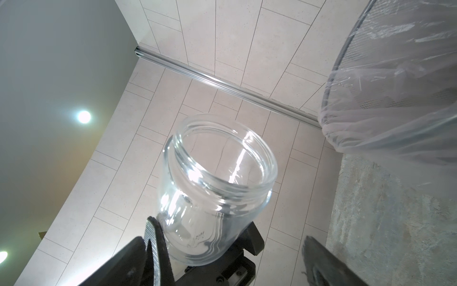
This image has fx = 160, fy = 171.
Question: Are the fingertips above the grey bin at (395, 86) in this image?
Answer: No.

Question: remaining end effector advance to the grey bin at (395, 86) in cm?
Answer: Roughly 19 centimeters.

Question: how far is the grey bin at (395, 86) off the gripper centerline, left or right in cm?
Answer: 26 centimeters to the right.

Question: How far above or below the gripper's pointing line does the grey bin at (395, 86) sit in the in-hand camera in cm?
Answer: 6 centimeters up.

